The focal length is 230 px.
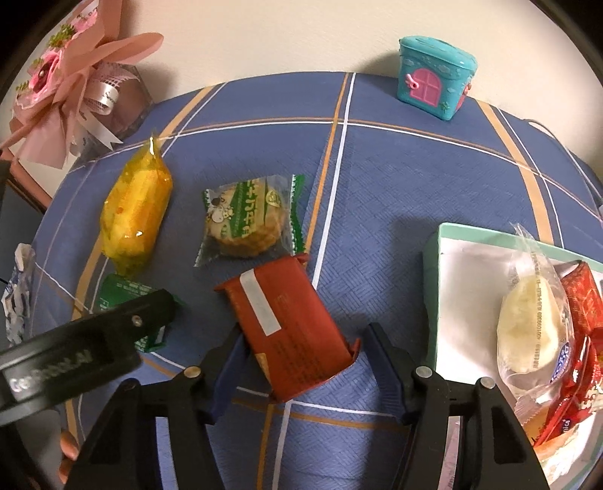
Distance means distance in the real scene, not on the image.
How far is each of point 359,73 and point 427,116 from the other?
0.446ft

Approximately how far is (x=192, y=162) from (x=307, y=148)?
11.4 cm

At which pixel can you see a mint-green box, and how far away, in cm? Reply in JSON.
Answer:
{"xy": [448, 264], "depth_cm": 12.5}

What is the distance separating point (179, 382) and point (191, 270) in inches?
3.78

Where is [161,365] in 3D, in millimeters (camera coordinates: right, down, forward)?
(-96, 67, 122)

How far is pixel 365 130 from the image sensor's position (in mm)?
179

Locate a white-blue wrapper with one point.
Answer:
[19, 297]

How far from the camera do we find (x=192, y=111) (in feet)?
0.803

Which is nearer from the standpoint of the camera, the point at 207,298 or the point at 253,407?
the point at 253,407

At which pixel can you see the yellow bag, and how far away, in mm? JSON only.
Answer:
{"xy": [136, 210], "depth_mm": 129}

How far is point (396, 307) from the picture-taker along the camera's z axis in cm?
12.2

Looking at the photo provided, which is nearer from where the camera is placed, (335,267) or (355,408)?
(355,408)

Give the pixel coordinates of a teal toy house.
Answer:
(435, 78)

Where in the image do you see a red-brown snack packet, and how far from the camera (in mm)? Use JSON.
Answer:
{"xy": [286, 328], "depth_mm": 100}

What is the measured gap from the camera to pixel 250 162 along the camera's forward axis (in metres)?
0.177

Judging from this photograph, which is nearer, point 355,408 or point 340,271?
point 355,408

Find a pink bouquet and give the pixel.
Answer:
(71, 94)

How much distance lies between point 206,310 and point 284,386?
0.072 m

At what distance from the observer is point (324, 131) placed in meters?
0.183

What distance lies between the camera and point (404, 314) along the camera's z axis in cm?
11.9

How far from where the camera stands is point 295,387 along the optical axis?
3.62 inches

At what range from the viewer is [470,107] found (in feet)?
0.643

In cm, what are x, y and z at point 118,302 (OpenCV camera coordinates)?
(-11.8, 2.4, 11.0)
